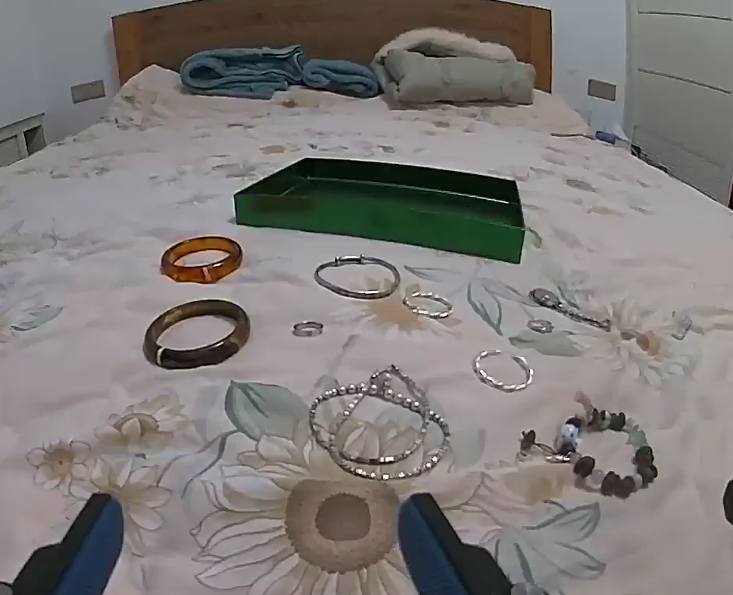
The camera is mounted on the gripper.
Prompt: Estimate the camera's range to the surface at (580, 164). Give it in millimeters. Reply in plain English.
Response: 953 mm from the camera.

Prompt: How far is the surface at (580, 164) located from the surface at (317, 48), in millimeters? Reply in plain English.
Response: Close to 1275 mm.

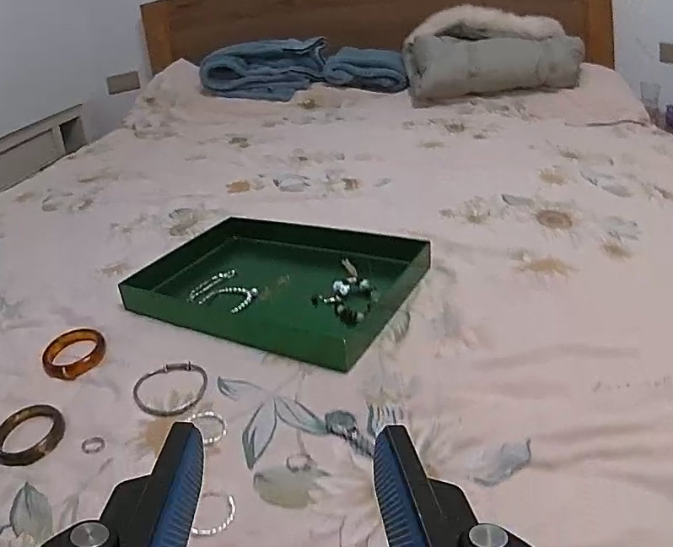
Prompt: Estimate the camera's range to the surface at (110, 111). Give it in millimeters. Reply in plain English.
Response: 2193 mm from the camera.

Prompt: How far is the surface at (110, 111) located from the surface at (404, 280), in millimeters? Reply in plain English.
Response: Close to 2143 mm.

